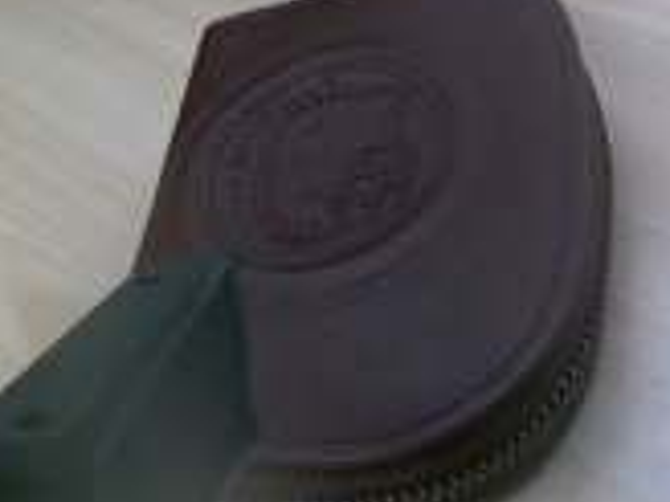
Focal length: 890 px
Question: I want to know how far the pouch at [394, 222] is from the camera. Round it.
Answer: 15cm

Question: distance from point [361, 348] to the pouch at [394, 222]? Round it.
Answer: 2cm

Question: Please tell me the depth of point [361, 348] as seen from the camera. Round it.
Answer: 14cm

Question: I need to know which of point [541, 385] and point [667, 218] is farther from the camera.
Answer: Point [667, 218]

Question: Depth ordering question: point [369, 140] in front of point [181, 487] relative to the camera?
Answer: No

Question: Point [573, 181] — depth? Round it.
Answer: 14cm

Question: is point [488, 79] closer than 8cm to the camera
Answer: No

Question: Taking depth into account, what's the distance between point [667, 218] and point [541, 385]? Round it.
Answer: 5cm

